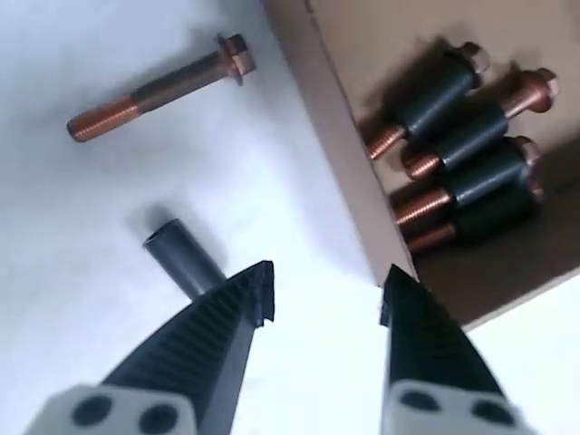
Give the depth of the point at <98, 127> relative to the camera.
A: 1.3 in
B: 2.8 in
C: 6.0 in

C: 6.0 in

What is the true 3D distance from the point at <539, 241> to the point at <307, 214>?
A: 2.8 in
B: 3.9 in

B: 3.9 in

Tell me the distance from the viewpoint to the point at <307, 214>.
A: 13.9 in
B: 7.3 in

B: 7.3 in

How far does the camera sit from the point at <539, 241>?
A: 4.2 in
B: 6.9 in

B: 6.9 in

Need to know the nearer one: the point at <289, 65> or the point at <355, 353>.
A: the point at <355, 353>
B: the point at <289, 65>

B: the point at <289, 65>

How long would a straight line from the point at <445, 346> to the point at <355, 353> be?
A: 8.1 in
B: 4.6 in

B: 4.6 in

